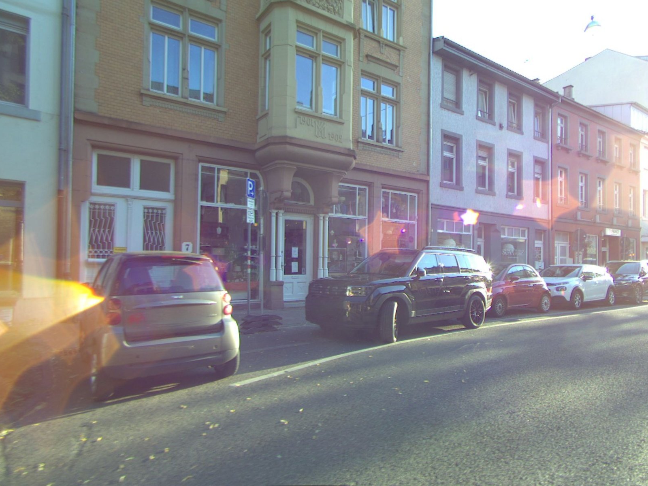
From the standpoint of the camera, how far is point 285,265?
14.5 m

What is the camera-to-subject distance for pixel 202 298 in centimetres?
469

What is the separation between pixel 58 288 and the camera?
342 inches

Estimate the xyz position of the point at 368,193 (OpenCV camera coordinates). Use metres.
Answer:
(1.55, -1.66, 14.02)

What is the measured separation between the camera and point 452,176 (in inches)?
669

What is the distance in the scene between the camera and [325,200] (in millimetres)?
12026

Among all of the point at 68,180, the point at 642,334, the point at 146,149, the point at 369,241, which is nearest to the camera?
the point at 642,334

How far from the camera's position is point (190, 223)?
34.1 ft

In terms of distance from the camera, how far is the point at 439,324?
908 cm

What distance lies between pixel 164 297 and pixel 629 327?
976 cm

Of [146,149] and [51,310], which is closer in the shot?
[51,310]

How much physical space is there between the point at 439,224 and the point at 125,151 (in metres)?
11.7

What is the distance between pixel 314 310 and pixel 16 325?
20.7 ft

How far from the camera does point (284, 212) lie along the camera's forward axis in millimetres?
12050

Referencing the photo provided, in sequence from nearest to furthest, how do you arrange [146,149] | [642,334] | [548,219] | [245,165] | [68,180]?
[642,334] < [68,180] < [146,149] < [245,165] < [548,219]

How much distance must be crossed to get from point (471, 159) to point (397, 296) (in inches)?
470

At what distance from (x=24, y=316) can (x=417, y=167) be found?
42.4 ft

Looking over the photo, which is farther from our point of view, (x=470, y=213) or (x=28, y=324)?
(x=470, y=213)

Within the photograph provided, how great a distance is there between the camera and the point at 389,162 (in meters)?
14.5

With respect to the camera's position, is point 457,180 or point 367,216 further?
point 457,180

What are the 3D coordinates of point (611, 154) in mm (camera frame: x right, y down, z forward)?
(18593, -5496, 26218)

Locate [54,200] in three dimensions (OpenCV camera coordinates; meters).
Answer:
(-5.91, -0.90, 8.63)

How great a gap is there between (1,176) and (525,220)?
20362 millimetres
